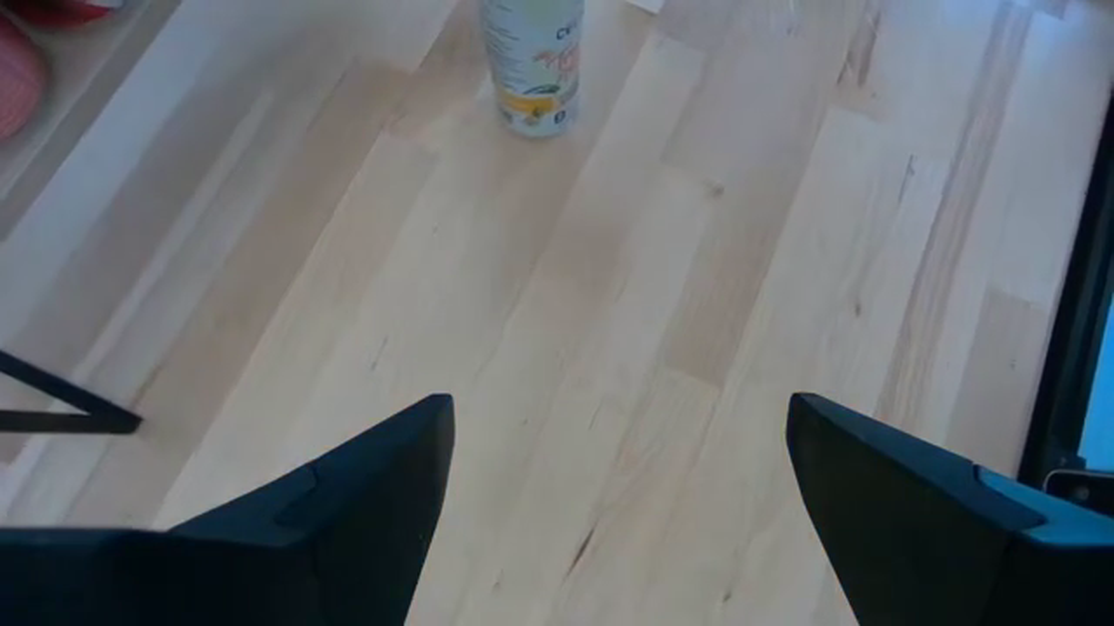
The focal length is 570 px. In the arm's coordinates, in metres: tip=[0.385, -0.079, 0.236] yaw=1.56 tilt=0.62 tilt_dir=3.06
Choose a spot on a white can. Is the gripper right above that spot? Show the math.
White can: at (531, 26)
Where the gripper would land: (560, 458)
Error right in the picture ≈ -0.020 m
Error up in the picture ≈ 0.215 m
Picture right, in the arm's axes = (cos(yaw), sin(yaw)) = (cos(1.56), sin(1.56)) = (0.011, 1.000)
Picture up, in the arm's axes = (-sin(yaw), cos(yaw)) = (-1.000, 0.011)
Move = error right × picture right + error up × picture up = -0.020 × (0.011, 1.000) + 0.215 × (-1.000, 0.011) = (-0.215, -0.018) m
Target = tip + move = (0.385, -0.079) + (-0.215, -0.018) = (0.170, -0.097) m
Distance to move = √((-0.215)² + (-0.018)²) = 0.216 m
Lined up (within 0.02 m)? 0.216 ≥ 0.02, so no
